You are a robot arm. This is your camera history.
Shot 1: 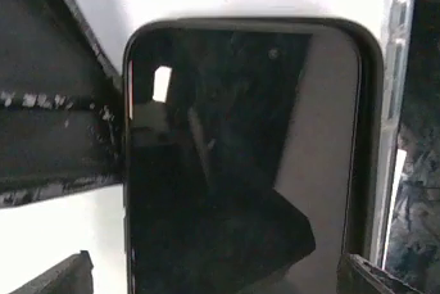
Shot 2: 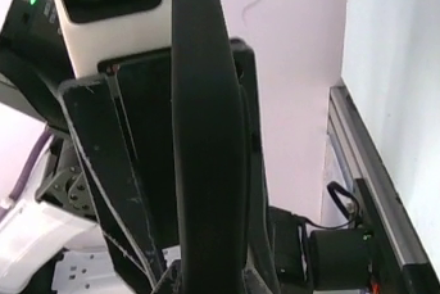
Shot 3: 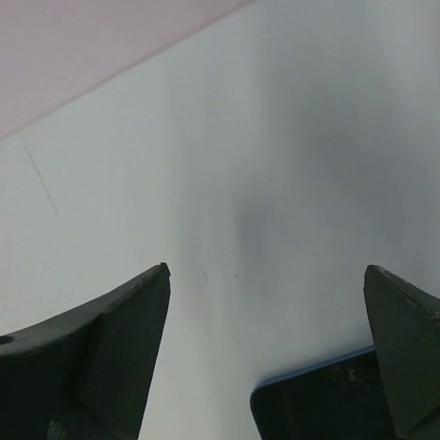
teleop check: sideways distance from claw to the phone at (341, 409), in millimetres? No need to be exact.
right: 36 mm
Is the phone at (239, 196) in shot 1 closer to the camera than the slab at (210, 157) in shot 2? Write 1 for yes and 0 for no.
0
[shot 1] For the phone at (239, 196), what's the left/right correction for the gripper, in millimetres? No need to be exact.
right: 8 mm
